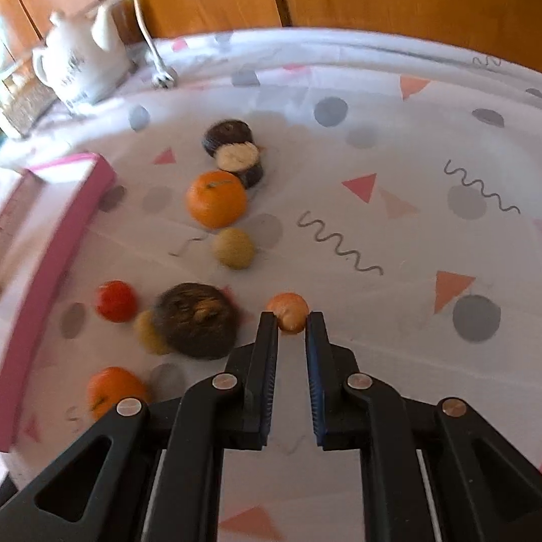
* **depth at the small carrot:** 13.0 cm
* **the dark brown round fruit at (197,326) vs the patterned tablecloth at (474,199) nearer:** the dark brown round fruit
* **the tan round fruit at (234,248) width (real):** 2.8 cm
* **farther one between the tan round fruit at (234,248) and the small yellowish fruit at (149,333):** the tan round fruit
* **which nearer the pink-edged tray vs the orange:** the orange
